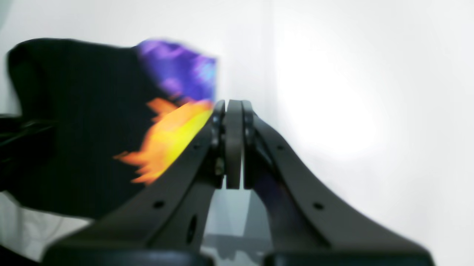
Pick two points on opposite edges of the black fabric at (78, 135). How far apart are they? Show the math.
Physical size ≈ 21.0 cm
Edges: (68, 215), (91, 43)
Size in the image = sqrt((91 - 68)^2 + (215 - 43)^2) = 174 px
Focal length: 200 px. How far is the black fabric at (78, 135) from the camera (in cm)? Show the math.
Depth = focal length * physical size / size in the image = 200 * 21.0 / 174 = 24.1 cm
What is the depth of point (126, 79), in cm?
23.9
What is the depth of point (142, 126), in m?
0.235
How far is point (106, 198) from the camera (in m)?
0.232
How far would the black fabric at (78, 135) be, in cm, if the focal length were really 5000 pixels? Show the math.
Depth = focal length * physical size / size in the image = 5000 * 21.0 / 174 = 603.4 cm
